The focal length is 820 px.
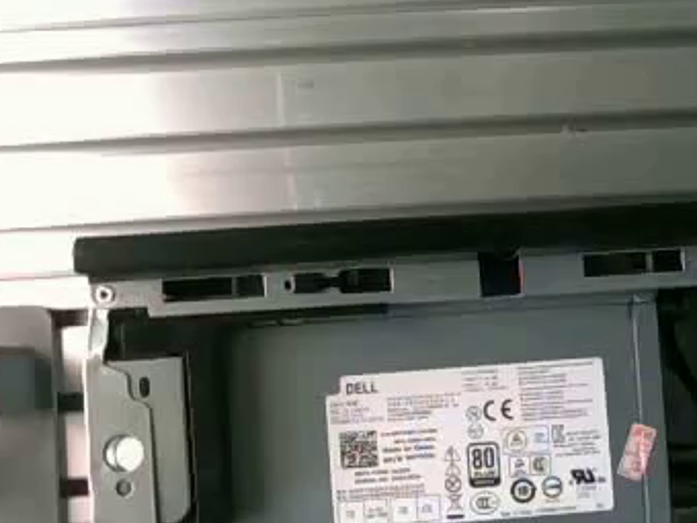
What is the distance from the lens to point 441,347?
0.732ft

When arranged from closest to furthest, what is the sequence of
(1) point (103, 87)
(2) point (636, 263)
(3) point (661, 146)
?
(2) point (636, 263), (3) point (661, 146), (1) point (103, 87)

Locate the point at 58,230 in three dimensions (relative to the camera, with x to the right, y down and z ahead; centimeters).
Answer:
(-13.7, -1.4, 40.2)

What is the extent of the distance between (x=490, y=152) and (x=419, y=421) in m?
0.199

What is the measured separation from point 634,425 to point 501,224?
2.65 inches

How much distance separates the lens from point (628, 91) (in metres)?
0.387

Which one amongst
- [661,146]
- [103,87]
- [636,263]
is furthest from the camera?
[103,87]

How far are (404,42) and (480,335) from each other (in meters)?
0.216

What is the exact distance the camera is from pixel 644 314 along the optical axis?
0.220m

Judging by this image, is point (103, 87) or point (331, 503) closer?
point (331, 503)

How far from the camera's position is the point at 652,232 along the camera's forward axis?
0.213 meters

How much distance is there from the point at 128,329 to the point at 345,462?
0.224 feet

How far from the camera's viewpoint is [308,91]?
0.400m

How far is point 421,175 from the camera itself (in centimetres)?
39.0

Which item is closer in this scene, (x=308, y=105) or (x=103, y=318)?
(x=103, y=318)

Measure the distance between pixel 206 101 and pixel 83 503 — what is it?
0.199 metres

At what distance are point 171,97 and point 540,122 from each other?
17.6 centimetres

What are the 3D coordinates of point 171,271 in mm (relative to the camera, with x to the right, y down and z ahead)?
(-46, 3, 221)

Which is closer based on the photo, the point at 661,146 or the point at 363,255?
the point at 363,255

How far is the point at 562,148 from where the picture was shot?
1.266 feet

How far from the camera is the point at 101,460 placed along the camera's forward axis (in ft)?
0.699

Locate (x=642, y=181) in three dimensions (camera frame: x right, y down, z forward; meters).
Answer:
(0.140, -0.038, 0.380)

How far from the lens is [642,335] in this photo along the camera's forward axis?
219mm
